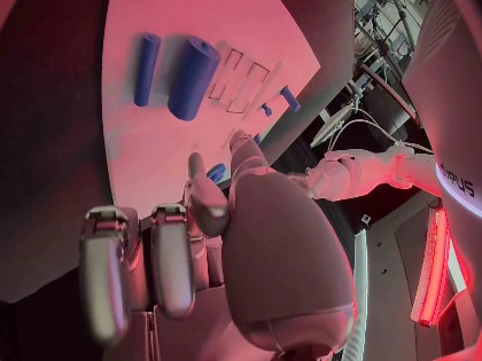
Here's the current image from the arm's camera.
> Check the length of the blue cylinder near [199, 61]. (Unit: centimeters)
6.2
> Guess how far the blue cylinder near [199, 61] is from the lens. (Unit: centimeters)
10.5
